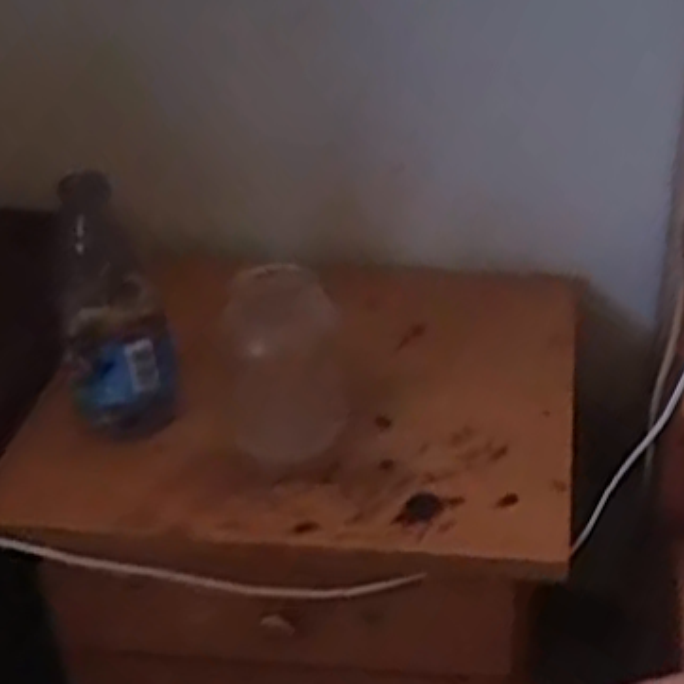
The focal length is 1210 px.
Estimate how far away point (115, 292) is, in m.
0.79
